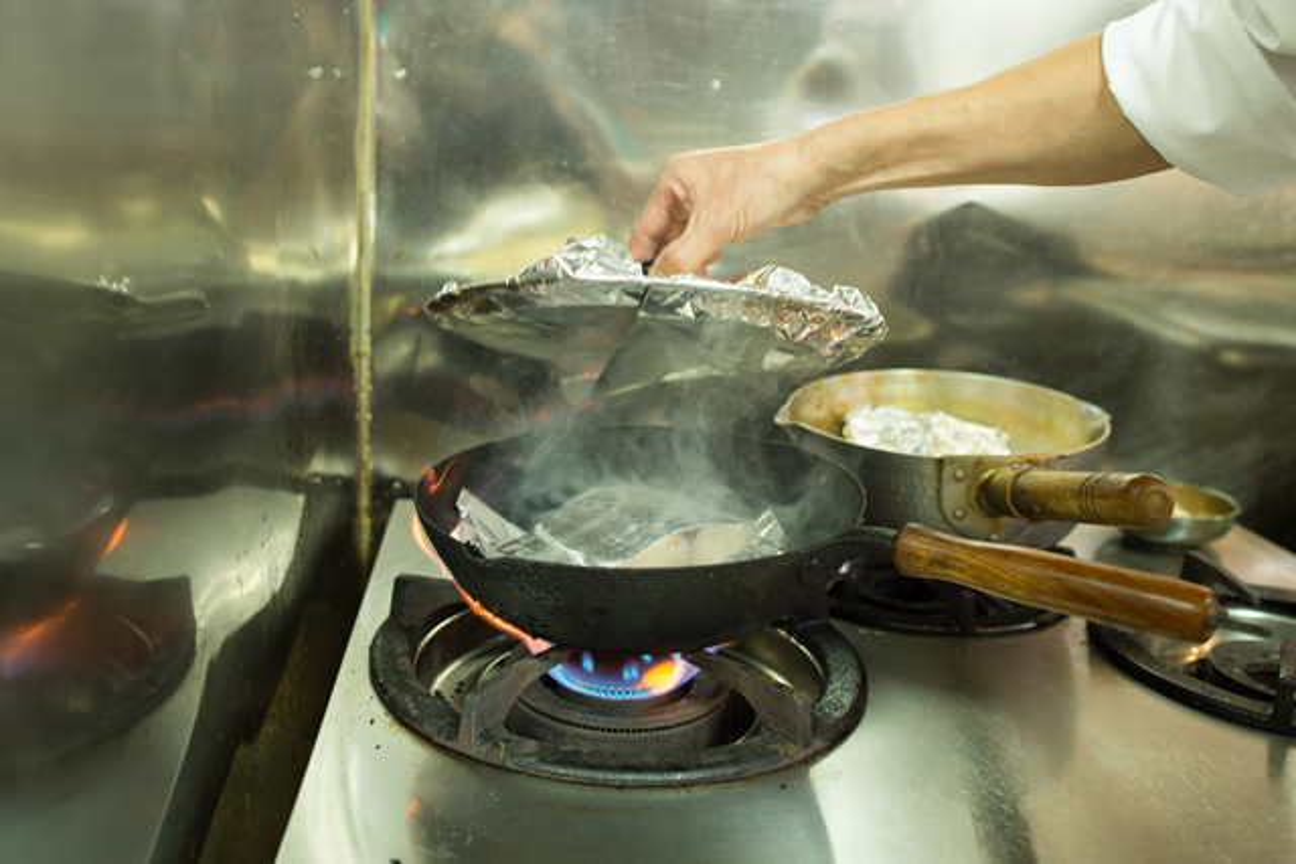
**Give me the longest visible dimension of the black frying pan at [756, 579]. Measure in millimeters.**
around 416 mm

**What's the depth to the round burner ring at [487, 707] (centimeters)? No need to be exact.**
Close to 59 cm.

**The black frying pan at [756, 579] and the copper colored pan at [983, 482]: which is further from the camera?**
The copper colored pan is further away.

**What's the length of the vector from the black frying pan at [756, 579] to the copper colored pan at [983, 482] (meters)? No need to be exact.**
roughly 0.20 m

